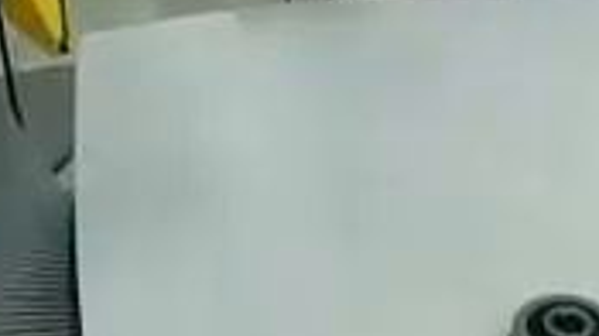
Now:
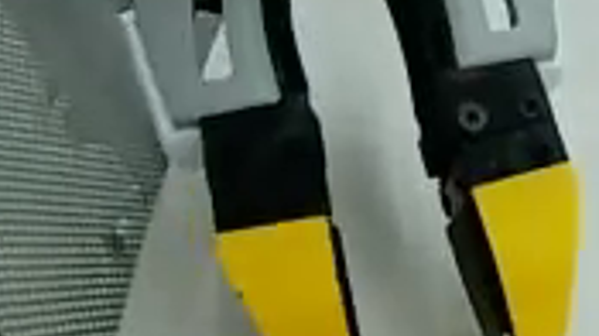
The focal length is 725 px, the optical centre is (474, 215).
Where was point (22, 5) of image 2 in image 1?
out of view
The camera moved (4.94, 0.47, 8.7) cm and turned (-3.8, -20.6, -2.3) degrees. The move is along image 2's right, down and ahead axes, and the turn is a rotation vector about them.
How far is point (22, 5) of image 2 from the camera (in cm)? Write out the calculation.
Match in image 1: out of view, so can't triangulate
Depth ≈ 24.3 cm
